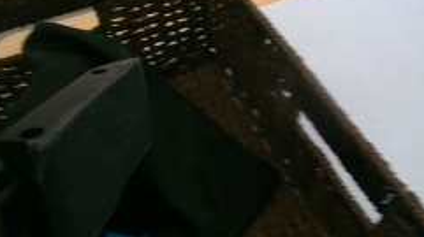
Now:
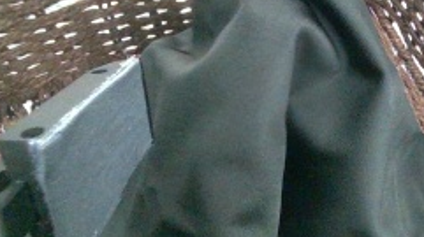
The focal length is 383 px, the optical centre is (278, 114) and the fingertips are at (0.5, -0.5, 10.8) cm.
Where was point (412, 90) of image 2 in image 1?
[240, 113]
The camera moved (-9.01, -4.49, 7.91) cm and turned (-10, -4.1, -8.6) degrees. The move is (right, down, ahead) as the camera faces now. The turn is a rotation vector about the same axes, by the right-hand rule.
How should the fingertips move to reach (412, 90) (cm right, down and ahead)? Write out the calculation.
In image 1: (240, 113)
Lens distortion: small
Corrected for the turn = (240, 113) rotated by (10, 4.1, 8.6) degrees = (273, 42)
Disparity in x = 273 - 412 = -139 px
Pixels from centre = 273 - 278 = -5 px
Depth = (focal length * move right - pixels from centre * move ahead) / disparity = (383 * (-9.01) - (-5) * 7.91) / (-139) = (-3450.83 - (-39.55)) / (-139) = -3411.28 / (-139) = 24.5 cm
Right of the camera = (x - centre x) * depth / focal length = (412 - 278) * 24.5 / 383 = 8.6 cm
Down from the camera = (y - centre y) * depth / focal length = (90 - 114) * 24.5 / 383 = -1.5 cm
Offset = (right, down, depth) - fingertips = (8.6, -1.5, 24.5) - (0.5, -0.5, 10.8) = (8.1, -1.0, 13.7) cm
Between the fingers? no
